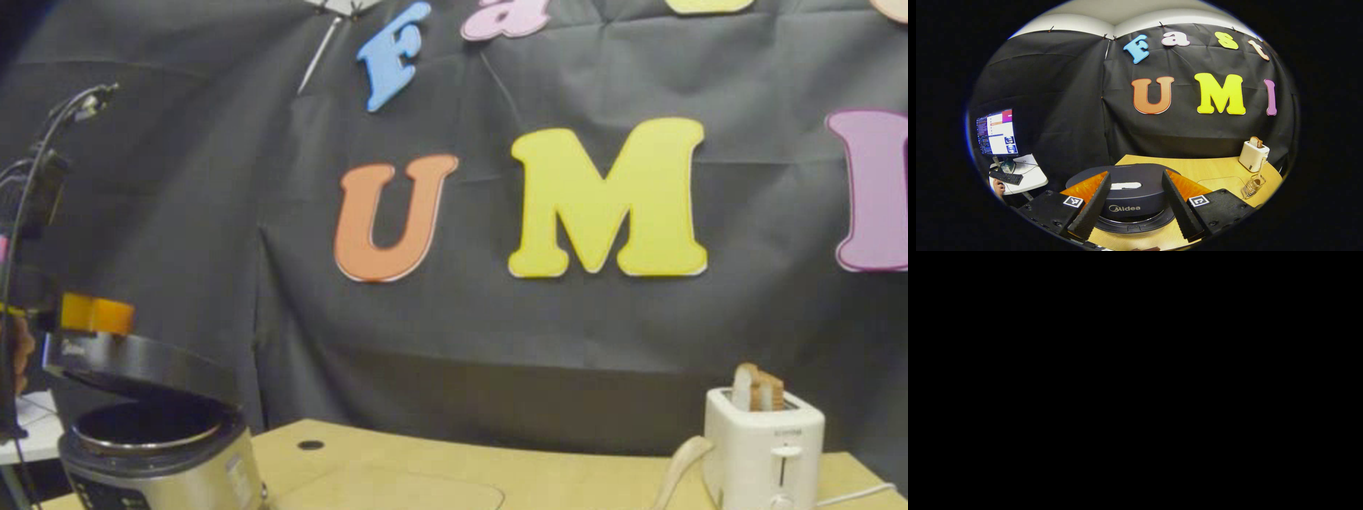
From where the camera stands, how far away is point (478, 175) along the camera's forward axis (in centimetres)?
97.9

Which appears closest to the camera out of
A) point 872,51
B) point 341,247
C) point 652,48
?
point 872,51

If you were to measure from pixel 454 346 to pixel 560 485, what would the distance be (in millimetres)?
372

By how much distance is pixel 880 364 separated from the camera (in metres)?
0.501

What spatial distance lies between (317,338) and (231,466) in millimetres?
704

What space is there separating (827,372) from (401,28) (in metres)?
1.427

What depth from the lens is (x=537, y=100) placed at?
3.094 feet

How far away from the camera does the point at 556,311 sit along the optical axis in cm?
80.8

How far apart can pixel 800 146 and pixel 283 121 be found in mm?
1323

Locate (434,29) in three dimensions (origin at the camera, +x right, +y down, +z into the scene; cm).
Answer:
(-11.0, -69.9, 119.9)

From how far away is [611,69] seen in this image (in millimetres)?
873

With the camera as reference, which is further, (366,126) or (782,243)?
(366,126)

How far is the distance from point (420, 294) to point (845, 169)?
81.6cm

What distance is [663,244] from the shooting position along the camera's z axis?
0.727m

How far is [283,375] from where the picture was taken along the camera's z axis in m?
1.174

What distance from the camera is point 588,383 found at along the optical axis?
0.749 m

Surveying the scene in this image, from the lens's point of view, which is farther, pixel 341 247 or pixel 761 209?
pixel 341 247

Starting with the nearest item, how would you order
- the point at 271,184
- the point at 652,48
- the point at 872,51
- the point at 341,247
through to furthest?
the point at 872,51, the point at 652,48, the point at 341,247, the point at 271,184

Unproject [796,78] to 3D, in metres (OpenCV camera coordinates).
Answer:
(0.547, -0.399, 0.649)

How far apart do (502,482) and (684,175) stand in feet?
2.071

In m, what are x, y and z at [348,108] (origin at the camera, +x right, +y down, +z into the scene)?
(-0.319, -0.463, 1.275)

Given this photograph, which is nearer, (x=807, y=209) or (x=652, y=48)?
(x=807, y=209)

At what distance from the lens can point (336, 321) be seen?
3.519 ft
